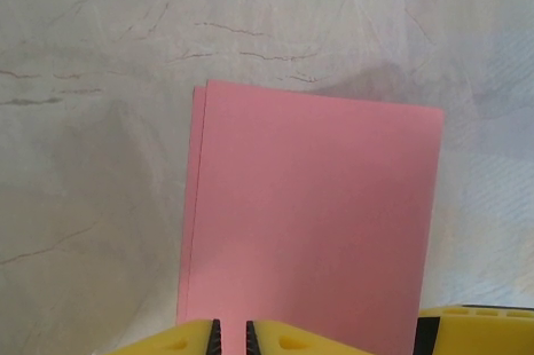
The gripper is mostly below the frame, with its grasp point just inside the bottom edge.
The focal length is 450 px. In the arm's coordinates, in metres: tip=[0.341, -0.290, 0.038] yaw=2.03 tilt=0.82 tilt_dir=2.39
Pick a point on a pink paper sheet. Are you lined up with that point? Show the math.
Pink paper sheet: at (308, 205)
Going straight down, the gripper lands at: (176, 311)
Offset right in the picture: about 0.034 m
Offset up in the picture: about 0.021 m
Picture right, in the arm's axes = (cos(yaw), sin(yaw)) = (cos(2.03), sin(2.03)) = (-0.443, 0.896)
Picture up, in the arm's axes = (-sin(yaw), cos(yaw)) = (-0.896, -0.443)
Move = offset right * picture right + offset up * picture up = 0.034 * (-0.443, 0.896) + 0.021 * (-0.896, -0.443) = (-0.034, 0.021) m
Goal = tip + move = (0.341, -0.290) + (-0.034, 0.021) = (0.307, -0.269) m
Distance to move = sqrt((-0.034)^2 + 0.021^2) = 0.040 m
Lined up (within 0.02 m)? 0.040 >= 0.02, so no
